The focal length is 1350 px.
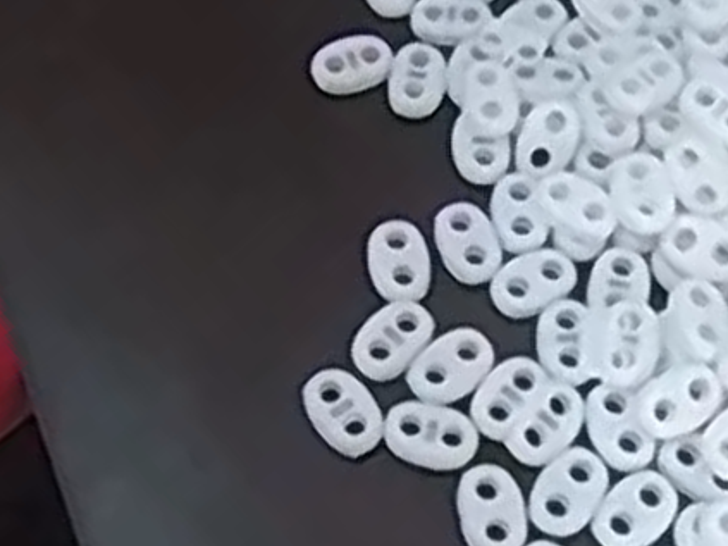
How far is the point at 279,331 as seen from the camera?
0.336 metres

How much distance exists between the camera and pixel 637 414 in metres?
0.322

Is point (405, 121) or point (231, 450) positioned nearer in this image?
point (231, 450)

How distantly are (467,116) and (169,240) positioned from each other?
3.34 inches

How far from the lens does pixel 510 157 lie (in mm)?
355

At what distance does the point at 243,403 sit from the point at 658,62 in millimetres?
140

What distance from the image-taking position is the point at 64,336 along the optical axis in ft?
1.095

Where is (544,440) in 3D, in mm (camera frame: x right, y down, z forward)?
(43, 40, 322)

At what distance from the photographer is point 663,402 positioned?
320 mm

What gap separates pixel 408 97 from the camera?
36.6cm

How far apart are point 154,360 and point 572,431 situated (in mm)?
104

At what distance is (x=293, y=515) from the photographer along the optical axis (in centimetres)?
31.8

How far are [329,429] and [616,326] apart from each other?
74mm

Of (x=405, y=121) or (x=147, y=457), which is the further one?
(x=405, y=121)

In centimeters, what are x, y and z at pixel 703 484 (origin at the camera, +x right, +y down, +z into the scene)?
(8.1, 5.0, 31.8)

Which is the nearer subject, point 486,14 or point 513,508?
point 513,508

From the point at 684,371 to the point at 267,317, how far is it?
0.103 m

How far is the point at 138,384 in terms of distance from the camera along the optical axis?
0.330 m

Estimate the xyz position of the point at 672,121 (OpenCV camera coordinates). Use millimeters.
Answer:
(81, -40, 351)

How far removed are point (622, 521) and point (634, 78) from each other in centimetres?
11.6

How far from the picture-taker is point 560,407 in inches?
12.78
